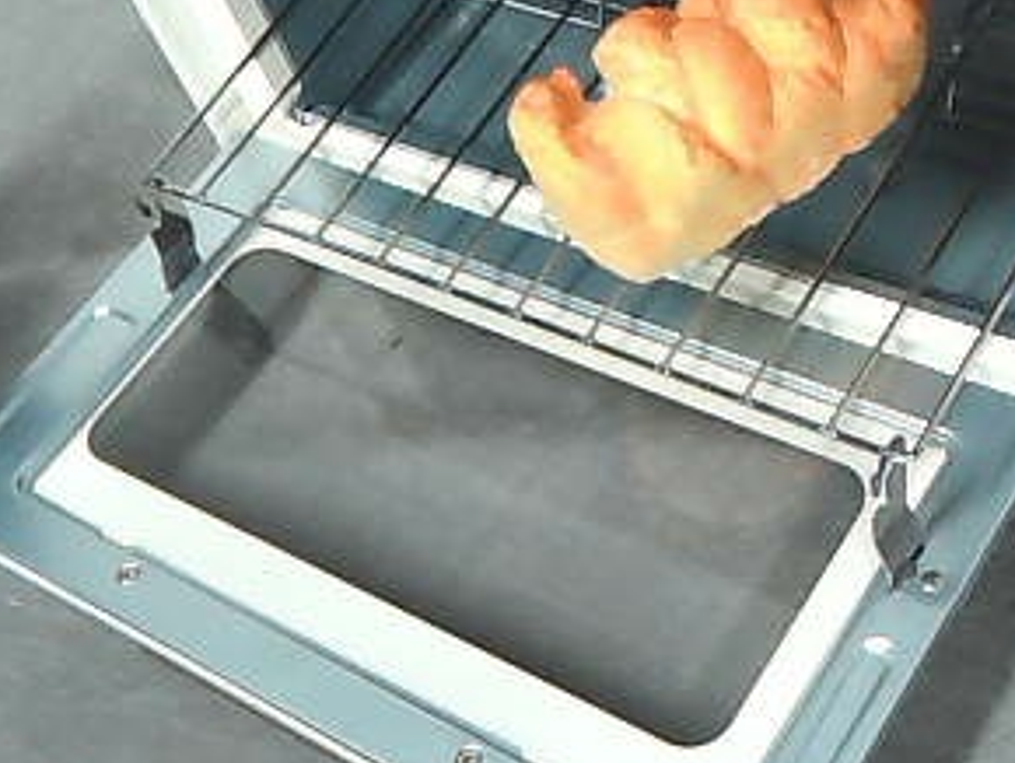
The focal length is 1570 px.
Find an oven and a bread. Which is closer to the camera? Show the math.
Oven: pixel (593, 554), depth ≈ 46.1 cm
Bread: pixel (747, 85), depth ≈ 38.7 cm
Compare the depths: 38.7 < 46.1
Answer: bread
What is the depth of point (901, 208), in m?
0.428
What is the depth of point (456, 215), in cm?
50.1
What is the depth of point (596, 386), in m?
0.493
